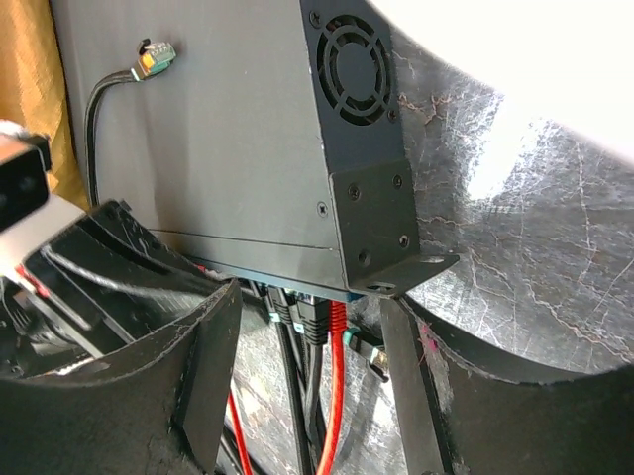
> If a scanner read the photo column by column starting from the right, which would it reach first: the plugged connectors @ column 297, row 317 or the loose plug @ column 149, row 57?
Options: the loose plug | the plugged connectors
the plugged connectors
> Going by the picture, should the loose plug @ column 149, row 57 be shifted left or right to make it less off-centre?
Options: right | left
right
> Moving your eyes upward from the bottom of the picture, which do you hit first: the loose plug @ column 149, row 57 or the mounting bracket @ column 381, row 237?
Options: the mounting bracket | the loose plug
the mounting bracket
